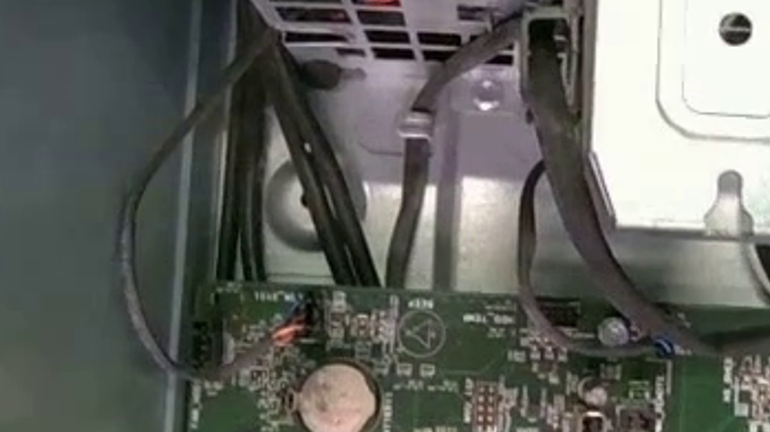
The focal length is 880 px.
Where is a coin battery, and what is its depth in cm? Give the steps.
Location: (338, 400)
Edge pixels: (308, 431), (367, 372)
Size in pixels = √((367 − 308)² + (431 − 372)²) = 83 px
True size ≈ 2.2 cm
Depth = focal length × true size / size in pixels = 880 × 2.2 / 83 = 23.3 cm
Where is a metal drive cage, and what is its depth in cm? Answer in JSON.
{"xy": [731, 29], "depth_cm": 15.6}
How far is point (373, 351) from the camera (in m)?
0.232
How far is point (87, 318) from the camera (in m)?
0.178
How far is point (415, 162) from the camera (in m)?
0.248
